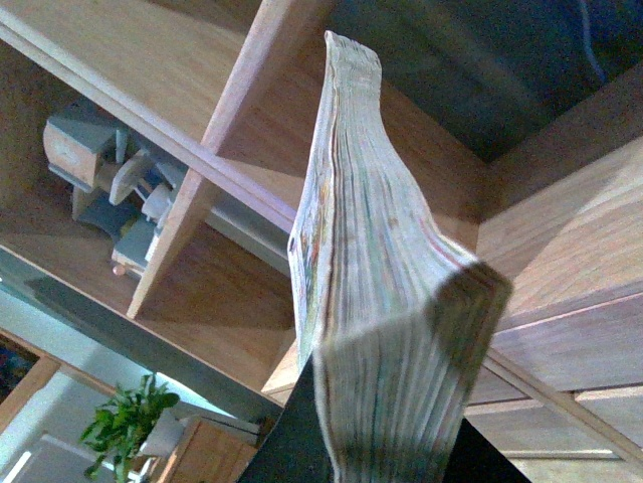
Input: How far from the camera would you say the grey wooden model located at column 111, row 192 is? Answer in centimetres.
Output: 58.8 cm
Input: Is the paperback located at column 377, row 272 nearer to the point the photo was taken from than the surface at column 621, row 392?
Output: Yes
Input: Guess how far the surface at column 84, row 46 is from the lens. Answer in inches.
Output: 13.8 in
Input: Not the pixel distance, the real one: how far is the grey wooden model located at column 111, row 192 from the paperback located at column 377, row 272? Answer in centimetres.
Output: 62.0 cm
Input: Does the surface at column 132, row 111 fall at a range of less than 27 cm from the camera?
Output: No
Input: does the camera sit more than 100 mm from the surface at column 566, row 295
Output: Yes
